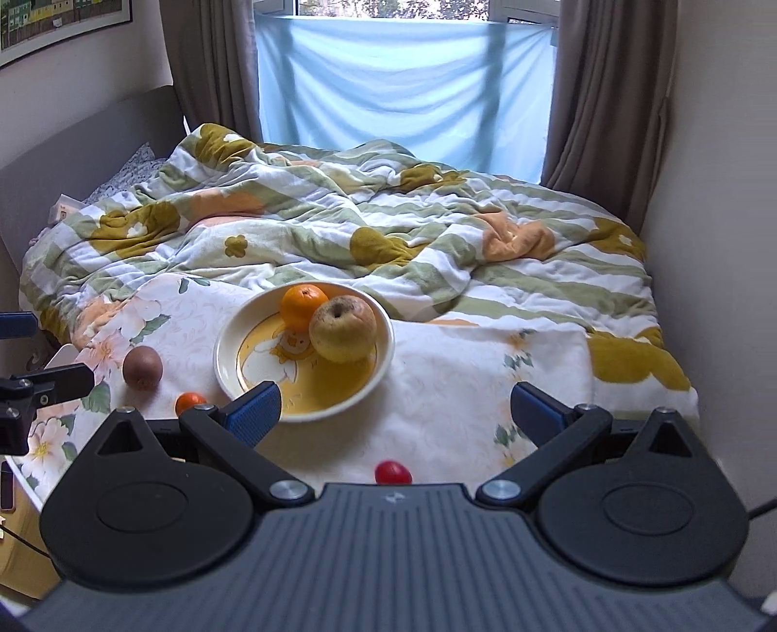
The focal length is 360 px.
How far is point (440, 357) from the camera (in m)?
0.403
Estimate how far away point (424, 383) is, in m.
0.377
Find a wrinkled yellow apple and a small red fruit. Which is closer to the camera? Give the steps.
Wrinkled yellow apple: pixel (343, 328), depth ≈ 34.9 cm
Small red fruit: pixel (392, 472), depth ≈ 28.1 cm
Depths: 28.1 < 34.9
Closer to the camera: small red fruit
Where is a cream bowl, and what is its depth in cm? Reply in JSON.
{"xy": [228, 341], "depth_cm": 38.4}
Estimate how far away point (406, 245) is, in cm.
88.1
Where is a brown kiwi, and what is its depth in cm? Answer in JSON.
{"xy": [142, 367], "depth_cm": 33.3}
